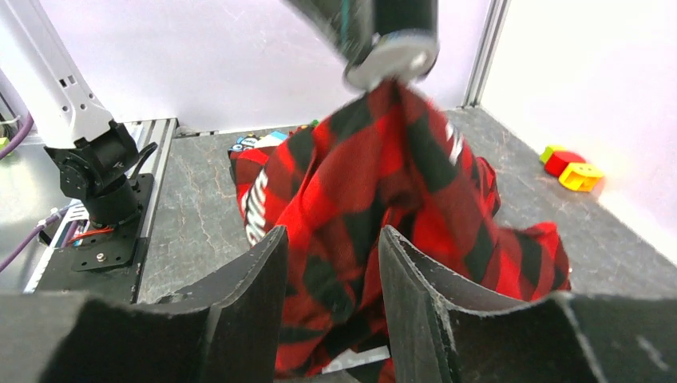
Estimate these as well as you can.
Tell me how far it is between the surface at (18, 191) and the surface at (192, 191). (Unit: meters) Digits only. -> 0.279
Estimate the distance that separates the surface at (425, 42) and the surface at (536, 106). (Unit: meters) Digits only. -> 0.686
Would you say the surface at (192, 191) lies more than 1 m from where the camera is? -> no
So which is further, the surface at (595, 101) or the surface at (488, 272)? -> surface at (595, 101)
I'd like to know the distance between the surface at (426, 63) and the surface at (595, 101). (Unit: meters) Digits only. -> 0.593
